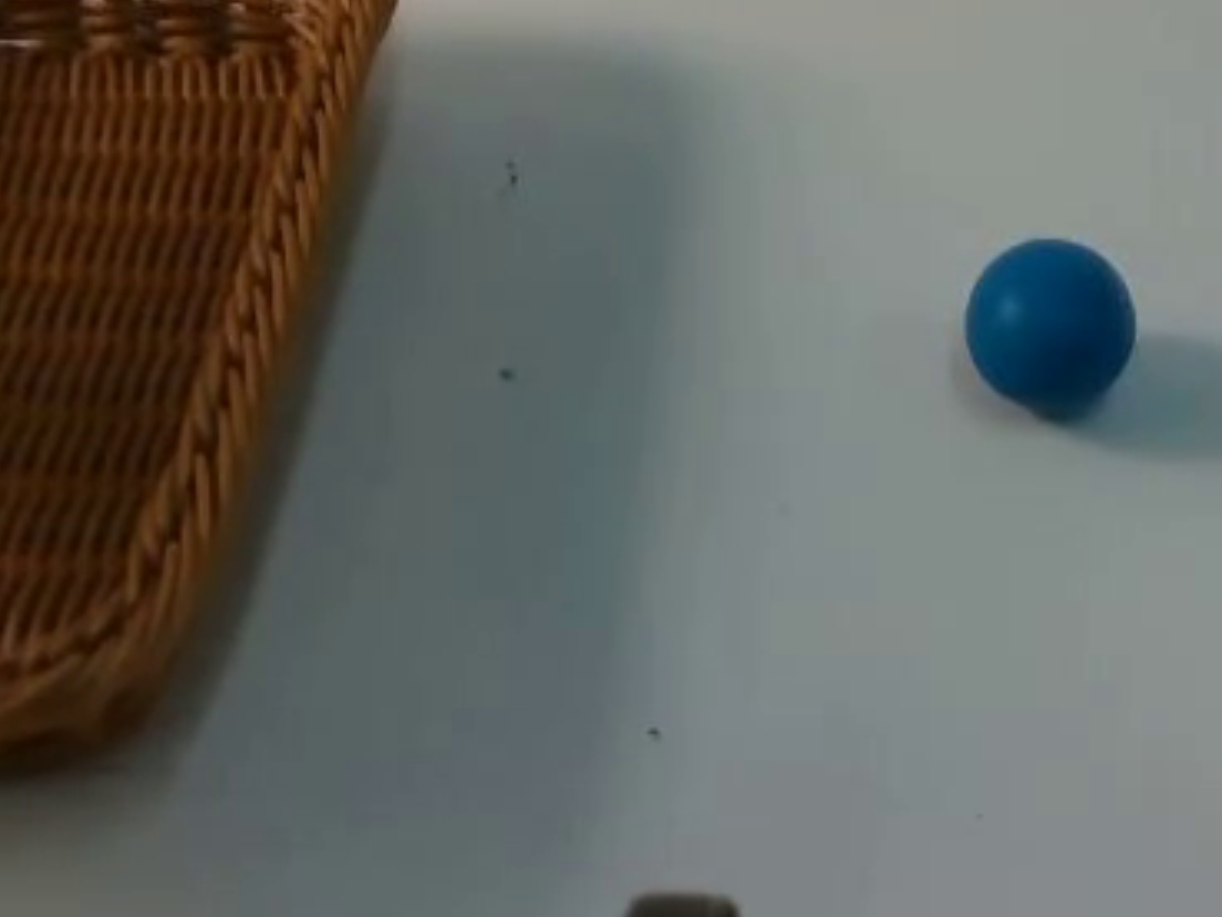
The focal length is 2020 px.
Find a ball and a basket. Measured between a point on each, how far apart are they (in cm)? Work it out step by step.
Ball: pixel (1054, 327), depth ≈ 48.1 cm
Basket: pixel (31, 244), depth ≈ 53.0 cm
Offset across the image ≈ 26.2 cm
Depth offset = 53.0 − 48.1 = 4.9 cm
Total distance = √(offset across the image² + depth offset²) = √(26.2² + 4.9²) = 26.7 cm
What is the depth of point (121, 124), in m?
0.558
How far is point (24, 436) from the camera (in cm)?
48.8
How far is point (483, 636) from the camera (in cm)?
46.1
